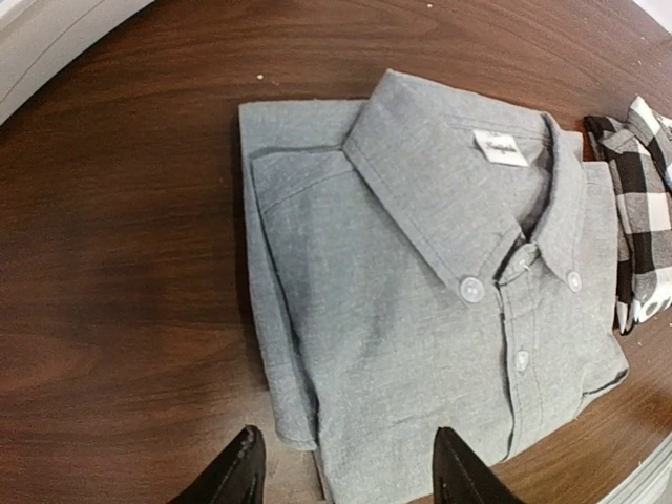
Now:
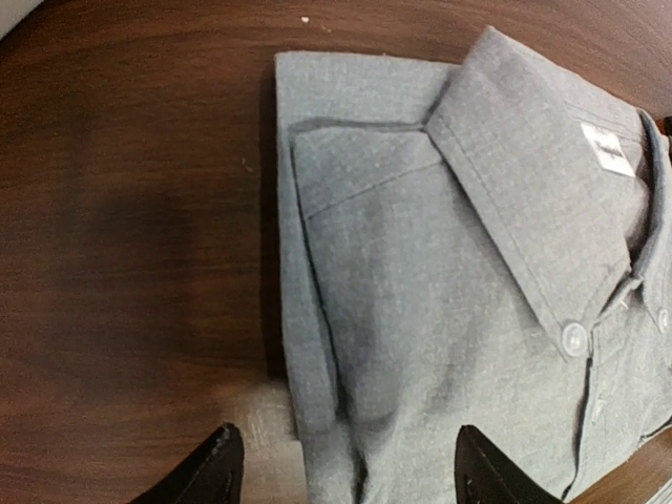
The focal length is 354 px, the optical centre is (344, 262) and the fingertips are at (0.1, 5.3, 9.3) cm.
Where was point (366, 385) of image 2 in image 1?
[308, 324]
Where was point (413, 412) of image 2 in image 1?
[352, 356]
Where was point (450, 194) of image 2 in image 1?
[362, 191]
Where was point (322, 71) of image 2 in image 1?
[271, 115]
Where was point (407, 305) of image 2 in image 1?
[334, 267]
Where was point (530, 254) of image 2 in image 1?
[425, 228]
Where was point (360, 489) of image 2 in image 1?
[317, 422]
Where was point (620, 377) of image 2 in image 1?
[542, 333]
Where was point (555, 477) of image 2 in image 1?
[493, 420]
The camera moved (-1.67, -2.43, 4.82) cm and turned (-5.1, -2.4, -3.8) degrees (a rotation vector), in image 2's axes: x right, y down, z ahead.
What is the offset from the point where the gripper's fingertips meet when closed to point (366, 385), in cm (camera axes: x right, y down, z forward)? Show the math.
Match in image 1: (308, 324)
Lens distortion: small
Without the rotation = (308, 324) rotated by (5.1, 2.4, 3.8) degrees = (320, 290)
Disparity in y = 290 − 385 = -95 px
Pixels from centre = 290 − 262 = 28 px
Depth = (focal length × move down − pixels from centre × move ahead) / disparity = (354 × (-2.43) − 28 × 4.82) / (-95) = (-860.22 − 134.96) / (-95) = -995.18 / (-95) = 10.5 cm
Right of the camera ≈ 0.7 cm
Down from the camera ≈ 3.8 cm
Offset = (right, down, depth) − fingertips = (0.7, 3.8, 10.5) − (0.1, 5.3, 9.3) = (0.6, -1.5, 1.2) cm
Between the fingers? no
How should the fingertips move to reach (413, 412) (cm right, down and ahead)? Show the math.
Match in image 1: (352, 356)
Lens distortion: too large to triangulate
Estimated depth ≈ 11.6 cm
Right of the camera ≈ 2.4 cm
Down from the camera ≈ 5.3 cm
Offset = (right, down, depth) − fingertips = (2.4, 5.3, 11.6) − (0.1, 5.3, 9.3) = (2.3, 0.0, 2.3) cm
Between the fingers? no
